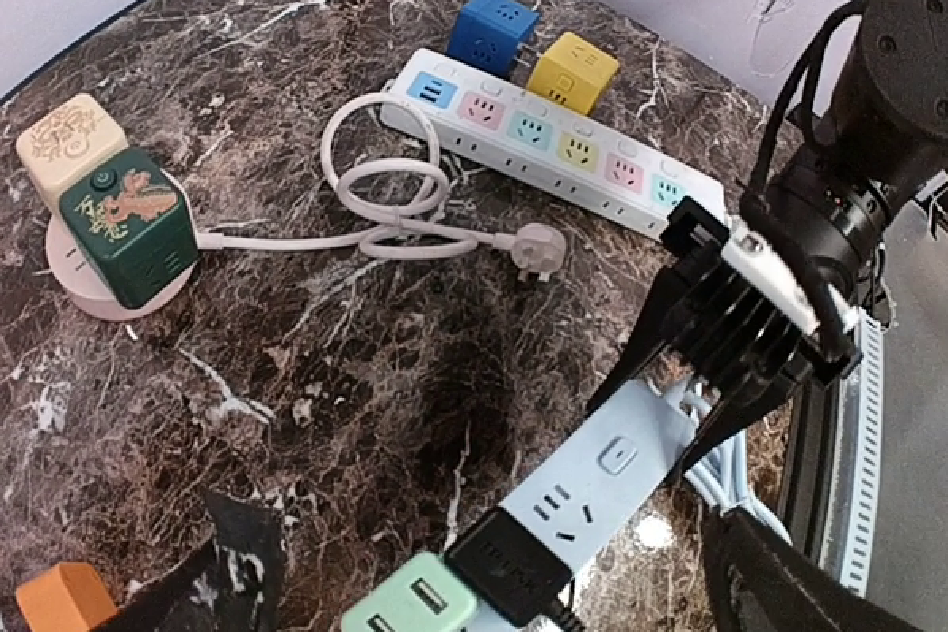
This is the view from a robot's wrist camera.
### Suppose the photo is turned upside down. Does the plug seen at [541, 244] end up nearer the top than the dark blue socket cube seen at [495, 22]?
yes

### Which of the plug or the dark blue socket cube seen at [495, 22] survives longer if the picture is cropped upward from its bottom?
the dark blue socket cube

